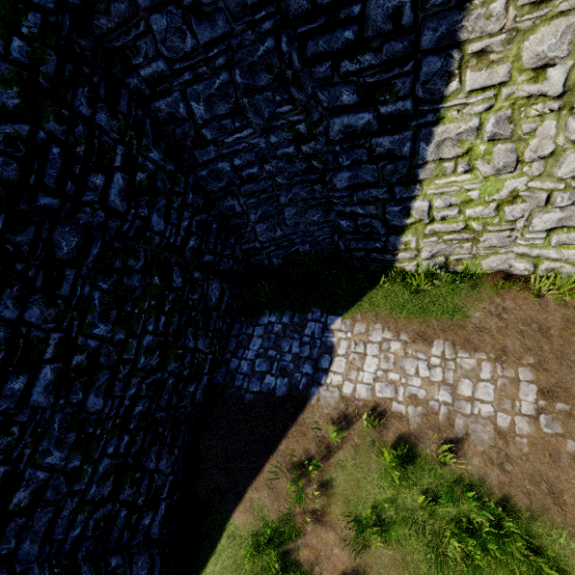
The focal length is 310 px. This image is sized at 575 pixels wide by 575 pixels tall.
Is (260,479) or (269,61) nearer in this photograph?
(269,61)

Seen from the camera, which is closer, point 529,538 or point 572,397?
point 529,538

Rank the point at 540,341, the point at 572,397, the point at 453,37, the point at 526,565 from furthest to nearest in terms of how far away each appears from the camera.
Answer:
the point at 540,341
the point at 572,397
the point at 526,565
the point at 453,37

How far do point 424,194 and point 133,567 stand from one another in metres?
8.60

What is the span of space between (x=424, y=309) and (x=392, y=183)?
9.14ft

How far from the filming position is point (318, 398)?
21.1 feet

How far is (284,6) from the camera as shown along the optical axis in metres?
4.41

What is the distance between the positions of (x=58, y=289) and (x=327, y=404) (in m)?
5.15

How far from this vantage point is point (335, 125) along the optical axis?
5.31m

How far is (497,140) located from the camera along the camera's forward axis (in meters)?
4.85

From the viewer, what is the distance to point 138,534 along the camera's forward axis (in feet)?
18.9

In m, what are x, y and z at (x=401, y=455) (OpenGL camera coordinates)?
(2.09, -3.07, -5.50)

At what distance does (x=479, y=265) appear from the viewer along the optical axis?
6.70 m

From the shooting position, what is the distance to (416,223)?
630 centimetres

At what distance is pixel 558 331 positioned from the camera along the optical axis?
5.74m

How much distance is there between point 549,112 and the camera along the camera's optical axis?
174 inches

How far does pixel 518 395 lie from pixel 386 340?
248 centimetres

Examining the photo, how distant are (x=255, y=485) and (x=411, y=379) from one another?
373cm

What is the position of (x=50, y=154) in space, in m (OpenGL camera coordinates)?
(-3.30, 1.85, -4.44)

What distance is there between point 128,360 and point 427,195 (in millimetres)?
6327

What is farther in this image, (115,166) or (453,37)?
(115,166)

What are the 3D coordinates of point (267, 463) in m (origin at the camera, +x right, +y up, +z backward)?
(-0.39, -3.52, -6.09)

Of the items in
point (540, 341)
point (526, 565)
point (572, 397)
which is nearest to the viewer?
point (526, 565)
